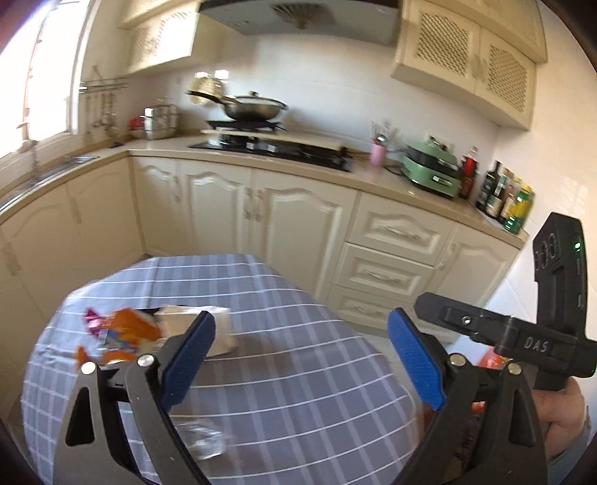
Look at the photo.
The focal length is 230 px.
Input: Depth reading at the spot at pixel (301, 356)?
Output: 11 in
Input: Who is nearer to the camera, the spot at pixel (343, 434) or the spot at pixel (198, 377)?
Output: the spot at pixel (343, 434)
Input: Camera-wise, the spot at pixel (490, 185) or the spot at pixel (141, 207), which is closer?
Output: the spot at pixel (490, 185)
Input: Compute the depth of the spot at pixel (328, 80) in camera coordinates.
Output: 41 in
Input: The spot at pixel (481, 212) is less than 78 in from camera, true? True or false?
Output: true
